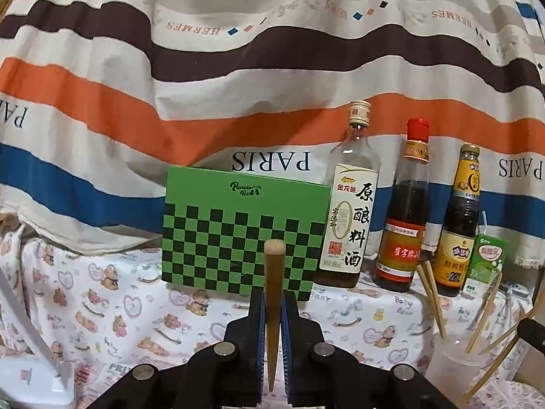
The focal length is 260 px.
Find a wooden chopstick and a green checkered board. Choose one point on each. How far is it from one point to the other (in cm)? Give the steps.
Wooden chopstick: at (479, 325), depth ≈ 29.1 cm
Green checkered board: at (217, 231), depth ≈ 27.3 cm
Offset across the image ≈ 41.2 cm
Depth offset = 29.1 − 27.3 = 1.8 cm
Total distance = √(offset across the image² + depth offset²) = √(41.2² + 1.8²) = 41.2 cm
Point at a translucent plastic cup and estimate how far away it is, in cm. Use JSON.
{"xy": [451, 371], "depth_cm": 25.5}
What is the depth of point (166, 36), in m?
0.307
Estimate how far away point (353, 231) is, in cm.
32.9
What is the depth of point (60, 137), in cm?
26.0
